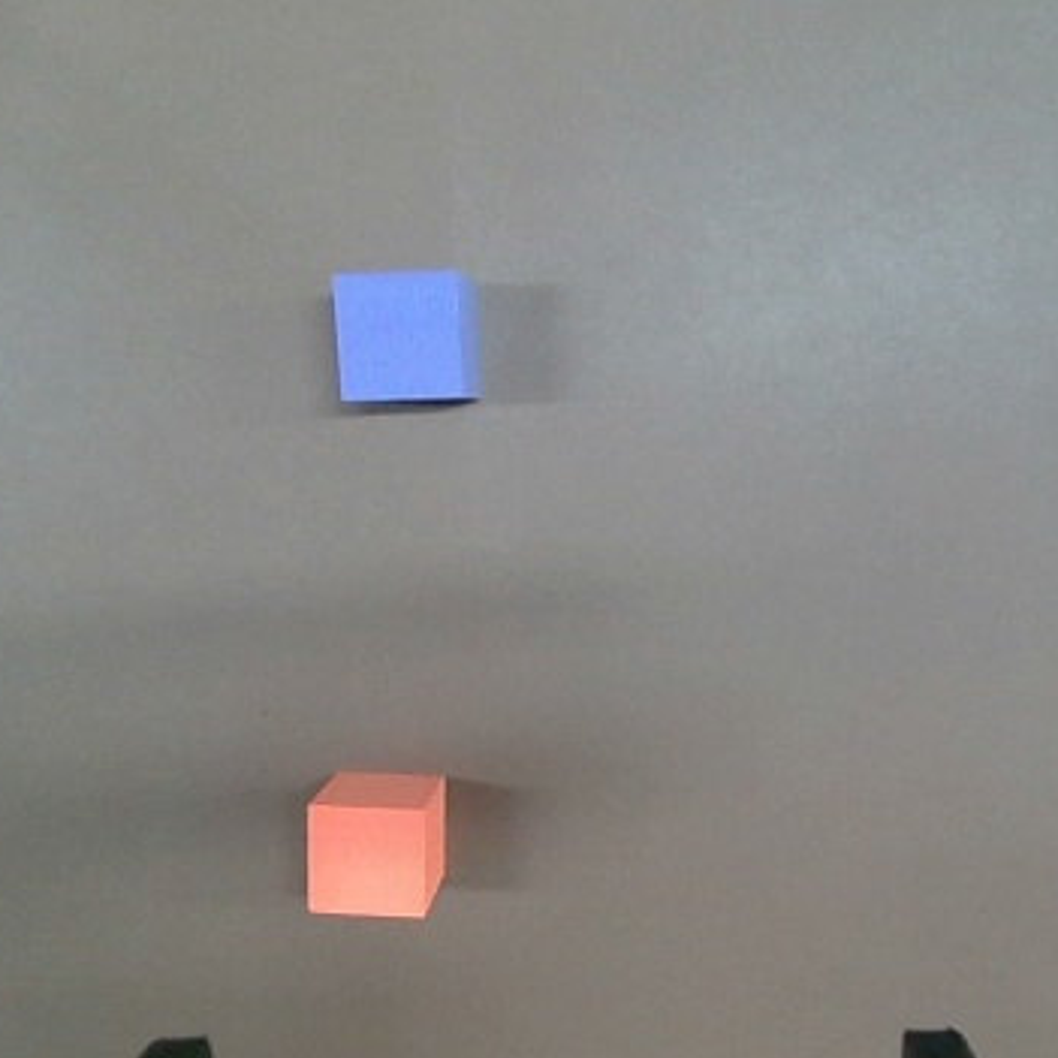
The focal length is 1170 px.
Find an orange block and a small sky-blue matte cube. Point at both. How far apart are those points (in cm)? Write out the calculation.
Orange block: at (372, 821), depth ≈ 60.2 cm
Small sky-blue matte cube: at (405, 324), depth ≈ 55.2 cm
Gap across the image ≈ 24.5 cm
Depth gap = 60.2 - 55.2 = 5.0 cm
Total distance = √(gap across the image² + depth gap²) = √(24.5² + 5.0²) = 25.0 cm
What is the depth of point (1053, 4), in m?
0.572
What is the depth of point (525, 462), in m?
0.626
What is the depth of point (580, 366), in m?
0.614
